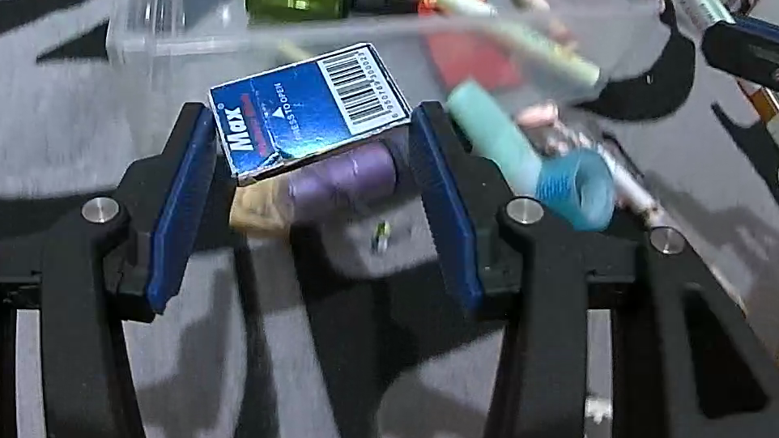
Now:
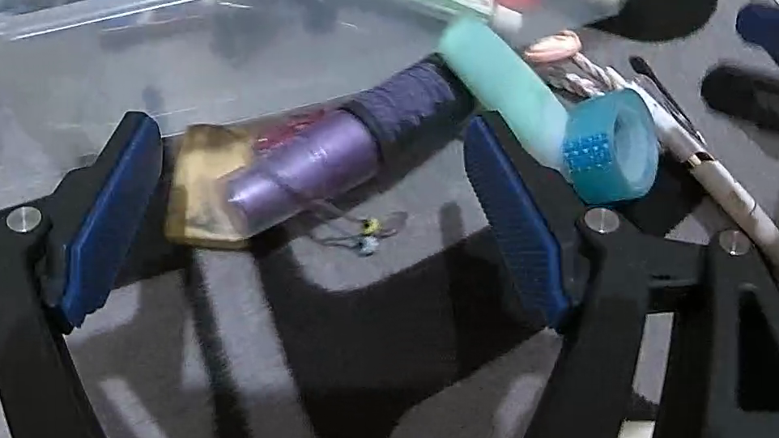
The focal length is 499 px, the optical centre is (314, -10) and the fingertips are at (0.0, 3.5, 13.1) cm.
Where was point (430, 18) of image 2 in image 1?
[441, 81]
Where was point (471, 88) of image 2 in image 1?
[468, 135]
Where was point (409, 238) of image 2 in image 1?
[412, 244]
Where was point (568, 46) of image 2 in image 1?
[549, 115]
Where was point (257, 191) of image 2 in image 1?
[306, 192]
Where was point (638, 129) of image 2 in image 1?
[598, 180]
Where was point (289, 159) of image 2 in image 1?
[332, 170]
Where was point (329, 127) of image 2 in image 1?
[363, 150]
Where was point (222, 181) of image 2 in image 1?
[278, 183]
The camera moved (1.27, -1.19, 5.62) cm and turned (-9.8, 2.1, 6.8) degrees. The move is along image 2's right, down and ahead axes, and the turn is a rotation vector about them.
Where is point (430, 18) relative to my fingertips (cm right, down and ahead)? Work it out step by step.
In image 1: (441, 81)
Lens distortion: too large to triangulate
Estimated depth ~ 15.6 cm
Right of the camera = (x - centre x) * depth / focal length = (430 - 314) * 15.6 / 499 = 3.6 cm
Down from the camera = (y - centre y) * depth / focal length = (18 - (-10)) * 15.6 / 499 = 0.9 cm
From the fingertips = (right, down, depth) - fingertips = (3.6, 0.9, 15.6) - (0.0, 3.5, 13.1) = (3.6, -2.6, 2.5) cm
Between the fingers? no
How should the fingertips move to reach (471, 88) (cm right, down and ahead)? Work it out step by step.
In image 1: (468, 135)
Lens distortion: too large to triangulate
Estimated depth ~ 14.8 cm
Right of the camera ~ 4.9 cm
Down from the camera ~ 3.1 cm
From the fingertips = (right, down, depth) - fingertips = (4.9, 3.1, 14.8) - (0.0, 3.5, 13.1) = (4.9, -0.4, 1.7) cm
Between the fingers? no
